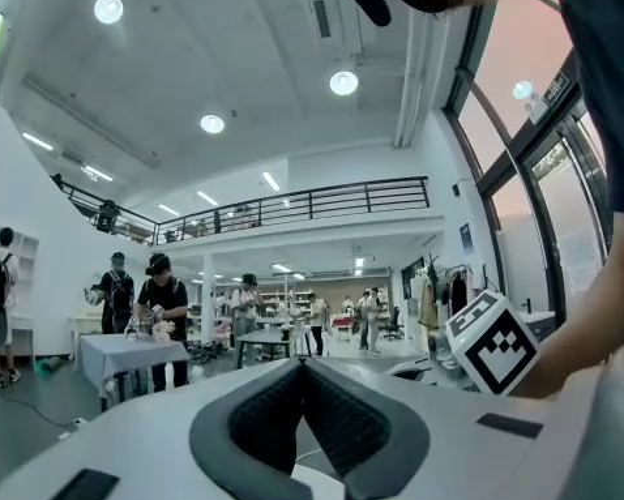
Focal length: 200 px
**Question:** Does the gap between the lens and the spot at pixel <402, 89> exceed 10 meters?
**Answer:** No.

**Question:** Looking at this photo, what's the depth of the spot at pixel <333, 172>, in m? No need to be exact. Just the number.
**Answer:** 5.3

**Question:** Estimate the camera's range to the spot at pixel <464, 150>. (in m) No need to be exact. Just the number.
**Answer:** 3.2

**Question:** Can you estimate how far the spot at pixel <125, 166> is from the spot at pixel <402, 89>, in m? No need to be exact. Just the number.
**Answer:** 9.9

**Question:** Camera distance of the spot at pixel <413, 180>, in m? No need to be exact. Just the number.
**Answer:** 4.7

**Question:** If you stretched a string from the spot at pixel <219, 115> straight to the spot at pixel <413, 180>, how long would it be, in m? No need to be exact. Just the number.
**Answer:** 5.7

